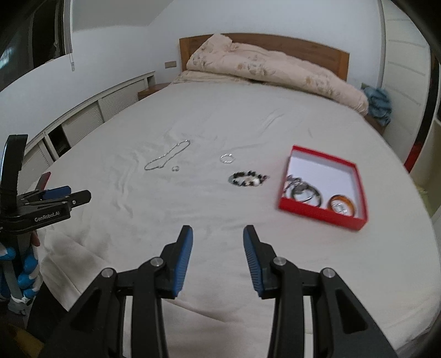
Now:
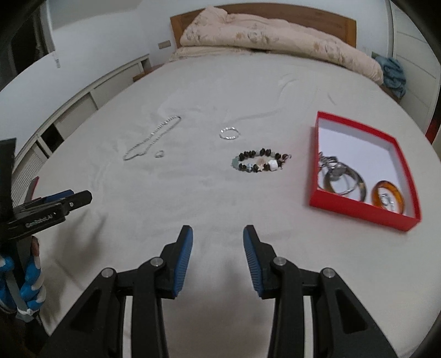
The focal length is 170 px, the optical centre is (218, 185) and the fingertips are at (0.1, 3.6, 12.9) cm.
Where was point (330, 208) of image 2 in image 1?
[294, 211]
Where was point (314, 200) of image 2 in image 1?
[282, 205]
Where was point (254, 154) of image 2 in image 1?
[244, 174]
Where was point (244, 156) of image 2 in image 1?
[236, 175]
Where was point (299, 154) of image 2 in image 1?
[275, 175]
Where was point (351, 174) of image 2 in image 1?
[311, 189]
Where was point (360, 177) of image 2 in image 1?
[317, 192]
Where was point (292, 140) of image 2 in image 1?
[271, 165]
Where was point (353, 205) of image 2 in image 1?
[312, 209]
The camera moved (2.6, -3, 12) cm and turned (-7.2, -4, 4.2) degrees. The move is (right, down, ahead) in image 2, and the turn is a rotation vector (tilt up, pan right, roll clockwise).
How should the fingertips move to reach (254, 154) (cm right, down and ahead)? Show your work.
Same point in image 1: (244, 174)
Lens distortion: small
Without the rotation = (244, 174) rotated by (7.2, 4, -4.2) degrees = (255, 150)
Disparity in y = 150 − 154 = -4 px, too small to triangulate
Depth by eye ≈ 26.4 cm
Right of the camera ≈ 5.9 cm
Down from the camera ≈ -5.0 cm
From the fingertips = (right, down, depth) − fingertips = (5.9, -5.0, 26.4) − (0.1, 3.6, 12.9) = (5.8, -8.6, 13.5) cm
Between the fingers? no
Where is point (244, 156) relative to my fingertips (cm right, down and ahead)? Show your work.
Same point in image 1: (236, 175)
Lens distortion: small
Without the rotation = (236, 175) rotated by (7.2, 4, -4.2) degrees = (247, 151)
Disparity in y = 151 − 156 = -5 px, too small to triangulate
Depth by eye ≈ 26.3 cm
Right of the camera = (x − centre x) × depth ÷ focal length = (244 − 218) × 26.3 ÷ 170 = 4.0 cm
Down from the camera = (y − centre y) × depth ÷ focal length = (156 − 185) × 26.3 ÷ 170 = -4.5 cm
From the fingertips = (right, down, depth) − fingertips = (4.0, -4.5, 26.3) − (0.1, 3.6, 12.9) = (3.9, -8.1, 13.4) cm
Between the fingers? no
